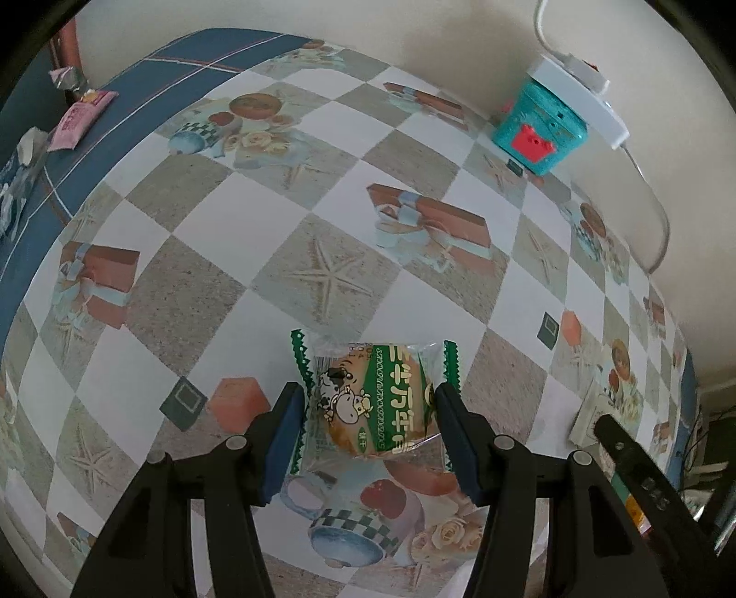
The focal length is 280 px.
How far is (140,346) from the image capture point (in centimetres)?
12.0

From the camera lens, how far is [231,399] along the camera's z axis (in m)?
0.127

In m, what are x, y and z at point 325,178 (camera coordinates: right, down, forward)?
(-0.028, -0.093, 0.175)

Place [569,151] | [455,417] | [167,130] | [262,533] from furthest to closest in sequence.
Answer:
[569,151] → [167,130] → [262,533] → [455,417]

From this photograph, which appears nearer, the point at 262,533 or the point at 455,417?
the point at 455,417

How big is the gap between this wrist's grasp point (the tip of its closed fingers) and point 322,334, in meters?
0.038

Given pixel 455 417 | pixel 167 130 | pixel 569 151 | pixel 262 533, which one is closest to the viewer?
pixel 455 417

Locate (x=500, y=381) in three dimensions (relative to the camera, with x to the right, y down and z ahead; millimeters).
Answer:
(86, 42, 164)

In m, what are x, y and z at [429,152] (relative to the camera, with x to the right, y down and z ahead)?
(0.053, -0.140, 0.208)

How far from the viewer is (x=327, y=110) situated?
19.8 cm

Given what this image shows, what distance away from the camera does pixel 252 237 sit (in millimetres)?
152

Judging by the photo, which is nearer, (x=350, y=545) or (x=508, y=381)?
(x=350, y=545)

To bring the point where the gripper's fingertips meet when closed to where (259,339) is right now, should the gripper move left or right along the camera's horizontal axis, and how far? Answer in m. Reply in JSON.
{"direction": "left", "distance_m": 0.055}

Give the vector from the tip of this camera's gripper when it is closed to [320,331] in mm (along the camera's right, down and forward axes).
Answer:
(-24, -27, 17)

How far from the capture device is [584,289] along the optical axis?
0.211m

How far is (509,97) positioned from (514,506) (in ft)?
1.248

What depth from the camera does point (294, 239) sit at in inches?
6.22

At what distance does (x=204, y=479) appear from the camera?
0.053 meters

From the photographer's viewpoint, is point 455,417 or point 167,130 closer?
point 455,417

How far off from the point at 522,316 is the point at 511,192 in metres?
0.124

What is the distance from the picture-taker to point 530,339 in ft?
0.583

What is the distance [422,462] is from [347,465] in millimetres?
42

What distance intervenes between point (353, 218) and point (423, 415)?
12.5 cm

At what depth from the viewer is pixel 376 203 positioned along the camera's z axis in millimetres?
178

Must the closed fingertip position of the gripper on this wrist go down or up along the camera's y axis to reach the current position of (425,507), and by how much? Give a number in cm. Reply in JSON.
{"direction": "down", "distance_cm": 7.5}

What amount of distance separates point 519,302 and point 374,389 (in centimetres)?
14.1

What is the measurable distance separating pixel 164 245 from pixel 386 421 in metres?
0.160
